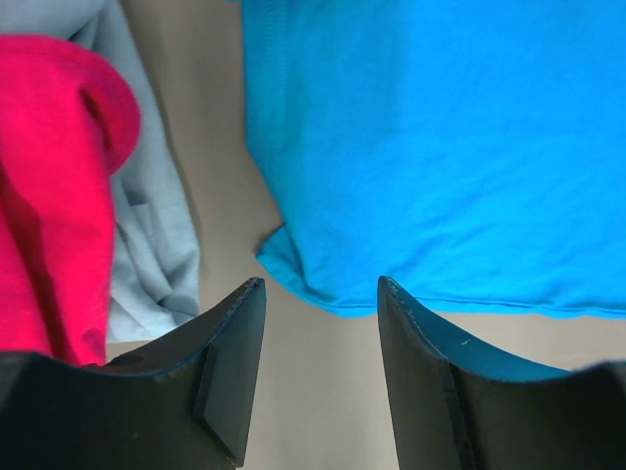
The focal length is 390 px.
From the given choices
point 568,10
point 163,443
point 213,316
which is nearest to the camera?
point 163,443

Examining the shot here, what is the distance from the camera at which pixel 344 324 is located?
26.4 cm

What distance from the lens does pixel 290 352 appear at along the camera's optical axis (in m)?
0.277

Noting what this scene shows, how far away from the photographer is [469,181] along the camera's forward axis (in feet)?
0.698

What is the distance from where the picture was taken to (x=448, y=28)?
180 mm

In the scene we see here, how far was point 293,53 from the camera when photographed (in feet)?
0.609

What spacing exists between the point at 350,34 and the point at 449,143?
0.074m

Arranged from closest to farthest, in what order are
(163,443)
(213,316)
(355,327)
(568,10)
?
(163,443)
(213,316)
(568,10)
(355,327)

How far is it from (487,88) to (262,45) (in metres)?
0.112

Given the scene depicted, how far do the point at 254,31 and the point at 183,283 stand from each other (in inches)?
5.30

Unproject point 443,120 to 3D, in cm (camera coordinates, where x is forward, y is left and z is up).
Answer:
(19.9, -6.7, 5.9)

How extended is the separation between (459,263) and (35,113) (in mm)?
219

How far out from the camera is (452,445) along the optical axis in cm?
6.5

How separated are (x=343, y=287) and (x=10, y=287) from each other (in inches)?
6.22

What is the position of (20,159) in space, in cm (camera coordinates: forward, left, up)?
(13.5, 10.2, 2.6)

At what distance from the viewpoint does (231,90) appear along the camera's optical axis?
19.7 cm

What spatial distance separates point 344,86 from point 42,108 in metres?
0.127

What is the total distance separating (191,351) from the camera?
7.9 cm

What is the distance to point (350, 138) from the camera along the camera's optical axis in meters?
0.202

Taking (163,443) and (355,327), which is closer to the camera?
(163,443)

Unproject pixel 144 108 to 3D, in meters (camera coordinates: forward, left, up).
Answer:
(0.184, 0.080, 0.060)

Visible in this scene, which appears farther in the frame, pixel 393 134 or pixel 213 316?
pixel 393 134
